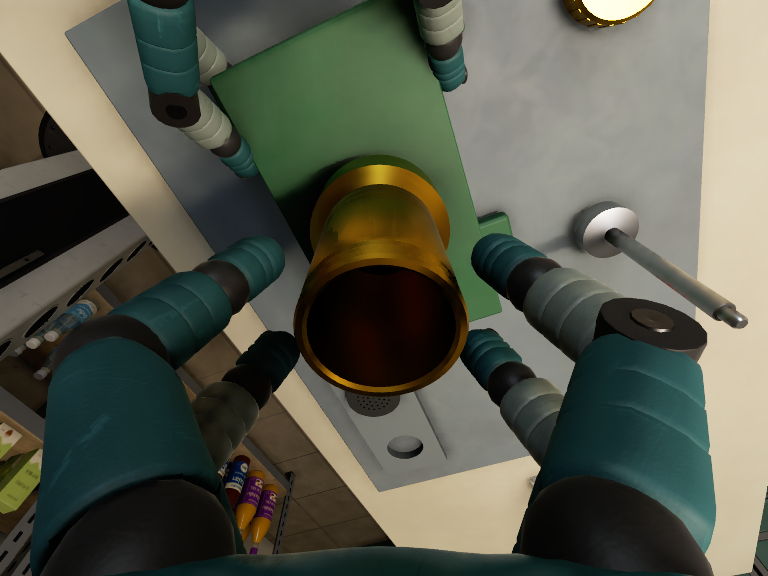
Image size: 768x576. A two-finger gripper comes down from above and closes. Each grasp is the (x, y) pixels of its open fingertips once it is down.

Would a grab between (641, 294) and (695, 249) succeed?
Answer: No

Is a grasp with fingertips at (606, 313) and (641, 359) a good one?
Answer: No

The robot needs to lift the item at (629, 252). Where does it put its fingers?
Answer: [[672, 314], [723, 270]]

